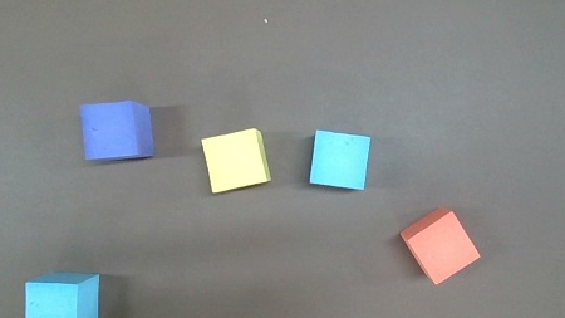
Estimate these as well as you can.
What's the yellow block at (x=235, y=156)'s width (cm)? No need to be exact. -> My estimate is 6 cm.
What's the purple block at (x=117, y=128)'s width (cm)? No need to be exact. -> My estimate is 7 cm.
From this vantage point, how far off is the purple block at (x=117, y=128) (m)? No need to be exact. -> Roughly 0.53 m from the viewpoint.
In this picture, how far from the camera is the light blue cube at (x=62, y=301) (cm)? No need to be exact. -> Around 55 cm.
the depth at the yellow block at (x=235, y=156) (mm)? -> Approximately 536 mm.
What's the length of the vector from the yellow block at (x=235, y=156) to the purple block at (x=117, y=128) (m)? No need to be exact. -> They're about 0.13 m apart.
